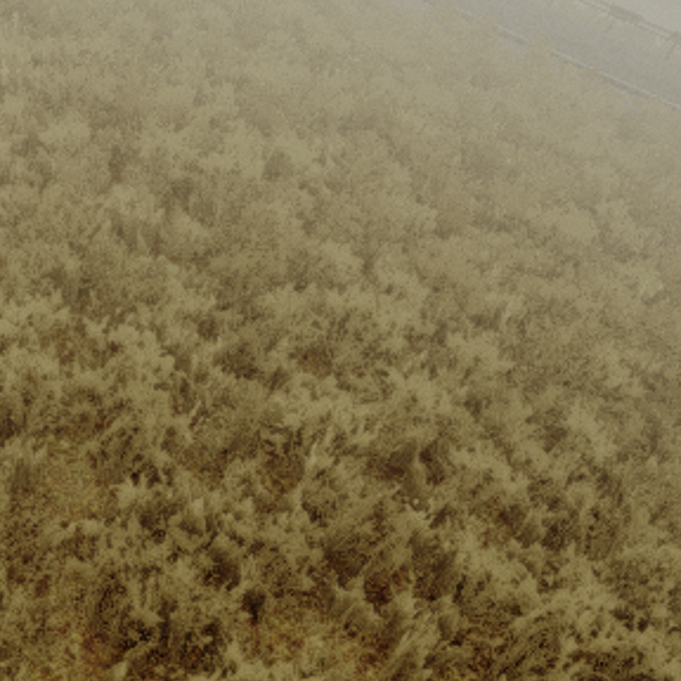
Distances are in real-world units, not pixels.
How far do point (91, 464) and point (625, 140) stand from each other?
13.5 m

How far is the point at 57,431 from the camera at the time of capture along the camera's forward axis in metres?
4.44

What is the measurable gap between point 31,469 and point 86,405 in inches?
18.7

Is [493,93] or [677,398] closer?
[677,398]

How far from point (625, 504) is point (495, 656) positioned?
1785 mm

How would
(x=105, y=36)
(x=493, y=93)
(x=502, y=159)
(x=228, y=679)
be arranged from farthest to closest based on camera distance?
(x=493, y=93), (x=502, y=159), (x=105, y=36), (x=228, y=679)

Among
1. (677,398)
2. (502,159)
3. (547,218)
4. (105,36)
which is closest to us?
(677,398)

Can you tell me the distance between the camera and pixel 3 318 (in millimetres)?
4231

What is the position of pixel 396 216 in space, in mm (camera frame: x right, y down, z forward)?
(494, -1202, 7603)

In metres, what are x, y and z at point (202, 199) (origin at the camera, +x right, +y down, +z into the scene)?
(-1.34, -1.32, 7.10)

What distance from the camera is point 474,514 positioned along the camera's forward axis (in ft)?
16.2

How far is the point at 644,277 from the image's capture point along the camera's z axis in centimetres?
903

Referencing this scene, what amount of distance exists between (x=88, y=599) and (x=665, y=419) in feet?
17.3

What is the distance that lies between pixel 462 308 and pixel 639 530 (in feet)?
9.76

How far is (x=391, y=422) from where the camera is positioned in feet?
17.3

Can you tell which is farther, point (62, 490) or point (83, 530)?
point (62, 490)

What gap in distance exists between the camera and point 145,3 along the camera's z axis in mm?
10330

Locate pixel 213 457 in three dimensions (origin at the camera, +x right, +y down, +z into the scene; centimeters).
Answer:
(-82, 74, 469)

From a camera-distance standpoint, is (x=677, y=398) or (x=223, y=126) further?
(x=223, y=126)

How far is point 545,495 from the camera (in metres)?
5.56

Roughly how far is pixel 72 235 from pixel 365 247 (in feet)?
10.3

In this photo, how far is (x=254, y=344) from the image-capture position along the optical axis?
530 cm

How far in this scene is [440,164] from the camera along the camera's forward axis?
9.20 m
